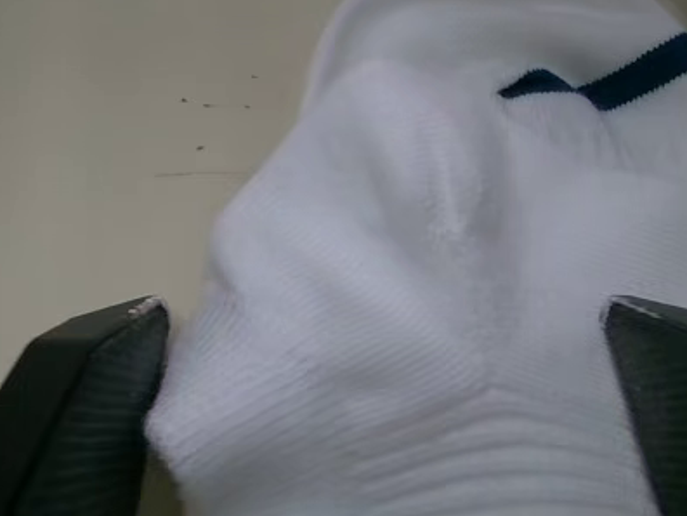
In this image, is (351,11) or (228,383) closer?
(228,383)

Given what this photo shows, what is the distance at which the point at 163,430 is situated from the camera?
8.1 cm

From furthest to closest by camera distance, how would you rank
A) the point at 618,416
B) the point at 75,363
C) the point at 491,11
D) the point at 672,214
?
1. the point at 491,11
2. the point at 672,214
3. the point at 618,416
4. the point at 75,363

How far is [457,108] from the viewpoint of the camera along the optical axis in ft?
0.36

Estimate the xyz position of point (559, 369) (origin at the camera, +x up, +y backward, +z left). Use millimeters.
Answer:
(-15, -95, -30)

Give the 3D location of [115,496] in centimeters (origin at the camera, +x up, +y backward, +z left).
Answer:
(-2.7, -7.6, 2.6)

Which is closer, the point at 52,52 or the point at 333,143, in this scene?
the point at 333,143

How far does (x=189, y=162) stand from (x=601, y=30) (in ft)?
0.28

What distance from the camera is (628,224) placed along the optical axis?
11.1 cm

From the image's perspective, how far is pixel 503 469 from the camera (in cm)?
8.5

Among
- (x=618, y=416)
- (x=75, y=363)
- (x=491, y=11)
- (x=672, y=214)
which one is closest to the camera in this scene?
(x=75, y=363)

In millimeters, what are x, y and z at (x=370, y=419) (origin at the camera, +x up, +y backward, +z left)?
(-20, -85, -3)

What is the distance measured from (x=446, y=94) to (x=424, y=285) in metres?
0.04

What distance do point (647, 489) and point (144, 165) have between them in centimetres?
9.3

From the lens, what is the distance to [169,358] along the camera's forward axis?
0.304 ft

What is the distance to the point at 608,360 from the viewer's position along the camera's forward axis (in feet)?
0.32

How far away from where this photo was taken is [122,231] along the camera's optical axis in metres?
0.11

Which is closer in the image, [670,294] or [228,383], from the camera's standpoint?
[228,383]

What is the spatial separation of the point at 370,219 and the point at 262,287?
0.02 meters

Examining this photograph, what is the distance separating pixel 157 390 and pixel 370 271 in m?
0.03

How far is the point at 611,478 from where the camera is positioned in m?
0.09

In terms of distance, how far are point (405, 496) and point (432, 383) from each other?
1.4cm

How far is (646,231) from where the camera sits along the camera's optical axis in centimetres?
11.1
